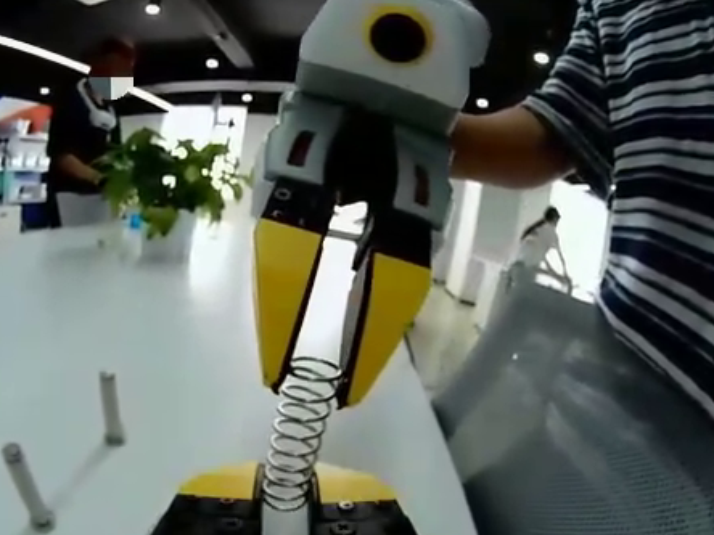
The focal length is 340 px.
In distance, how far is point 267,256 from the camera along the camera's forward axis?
9.6 cm

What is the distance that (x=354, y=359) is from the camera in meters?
0.093

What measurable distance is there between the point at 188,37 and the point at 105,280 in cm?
408.7

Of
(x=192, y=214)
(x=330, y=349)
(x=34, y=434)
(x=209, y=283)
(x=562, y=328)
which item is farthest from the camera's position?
(x=192, y=214)

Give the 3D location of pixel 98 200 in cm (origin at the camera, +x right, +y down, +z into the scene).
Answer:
(-99.2, -30.1, 104.4)

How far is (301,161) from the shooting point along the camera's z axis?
12.2cm

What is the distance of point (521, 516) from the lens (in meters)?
0.180

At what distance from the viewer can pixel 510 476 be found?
0.222m

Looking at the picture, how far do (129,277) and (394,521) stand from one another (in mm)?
655

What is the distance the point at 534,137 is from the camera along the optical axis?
29.0 centimetres

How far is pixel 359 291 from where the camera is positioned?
0.350 ft

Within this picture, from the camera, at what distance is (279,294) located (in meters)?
0.092

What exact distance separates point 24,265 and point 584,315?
92.9 cm

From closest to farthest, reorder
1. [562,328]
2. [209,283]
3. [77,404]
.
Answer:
[77,404] < [562,328] < [209,283]

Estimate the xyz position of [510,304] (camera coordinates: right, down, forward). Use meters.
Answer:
(0.165, 0.035, 0.336)

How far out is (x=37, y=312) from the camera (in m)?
0.306

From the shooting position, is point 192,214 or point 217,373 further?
point 192,214

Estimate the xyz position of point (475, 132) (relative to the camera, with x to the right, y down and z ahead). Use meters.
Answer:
(0.108, -0.119, 0.273)

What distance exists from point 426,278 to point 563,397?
22.4 centimetres

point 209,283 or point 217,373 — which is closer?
point 217,373

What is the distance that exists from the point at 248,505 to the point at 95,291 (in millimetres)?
536

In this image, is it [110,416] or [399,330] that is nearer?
[399,330]

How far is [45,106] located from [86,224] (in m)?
4.268
